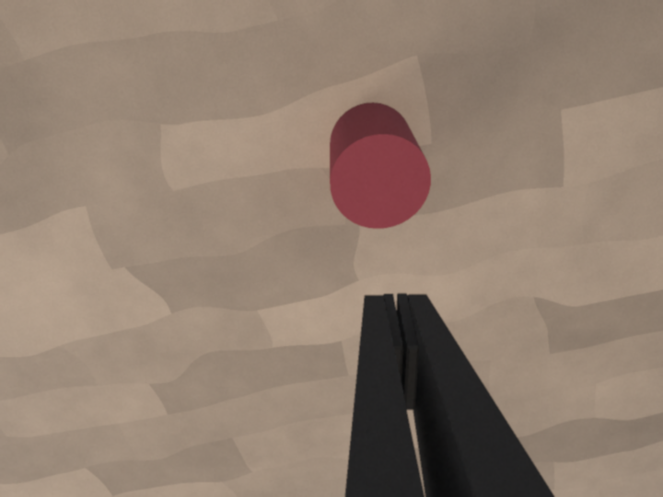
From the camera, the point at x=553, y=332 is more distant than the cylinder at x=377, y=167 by 10.9 cm.
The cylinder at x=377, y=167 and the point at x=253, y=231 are 9.8 cm apart.
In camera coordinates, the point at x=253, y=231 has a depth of 26.0 cm.
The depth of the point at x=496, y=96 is 22.4 cm.
